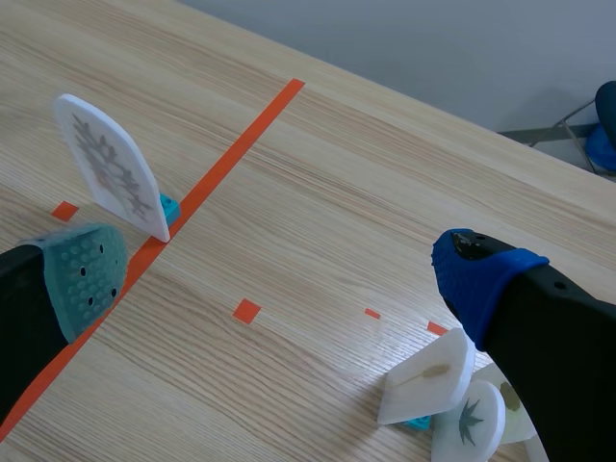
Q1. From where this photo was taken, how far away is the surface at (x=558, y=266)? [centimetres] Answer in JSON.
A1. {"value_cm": 42.6}

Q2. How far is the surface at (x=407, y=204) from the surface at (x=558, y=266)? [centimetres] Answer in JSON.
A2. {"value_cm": 18.5}

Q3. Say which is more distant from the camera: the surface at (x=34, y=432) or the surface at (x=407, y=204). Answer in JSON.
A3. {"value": "surface at (x=407, y=204)"}

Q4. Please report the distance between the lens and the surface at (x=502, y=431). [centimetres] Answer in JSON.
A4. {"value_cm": 25.0}

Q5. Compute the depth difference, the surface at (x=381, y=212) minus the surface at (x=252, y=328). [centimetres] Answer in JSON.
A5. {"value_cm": 8.9}

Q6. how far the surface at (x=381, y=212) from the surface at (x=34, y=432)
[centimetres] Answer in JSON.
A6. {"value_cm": 37.0}

